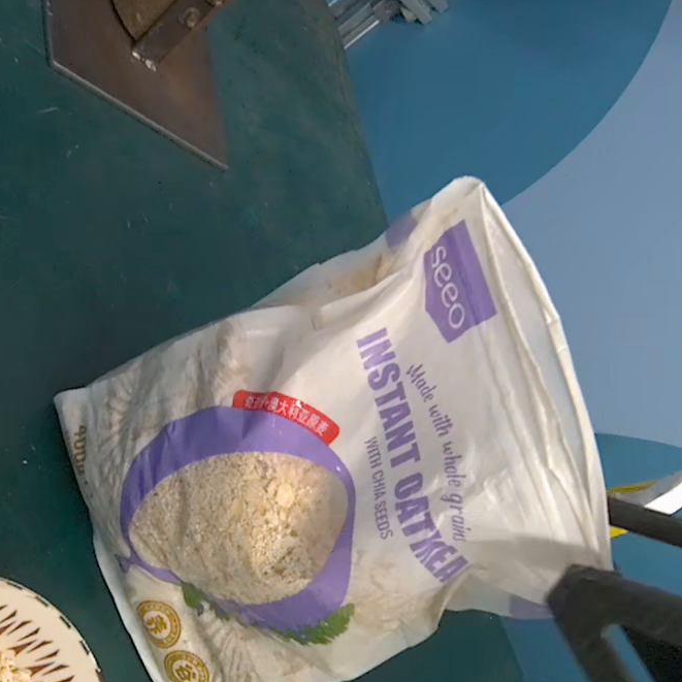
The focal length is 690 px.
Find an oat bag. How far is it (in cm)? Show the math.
Location: (334, 462)
Edge pixels: (258, 303), (425, 637)
Apparent size = √((425 − 258)² + (637 − 303)²) = 373 px
Physical size ≈ 12.2 cm
Distance = focal length × physical size ÷ apparent size = 690 × 12.2 ÷ 373 = 22.6 cm
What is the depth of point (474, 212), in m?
0.209
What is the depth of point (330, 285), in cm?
23.5
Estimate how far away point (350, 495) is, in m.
0.227
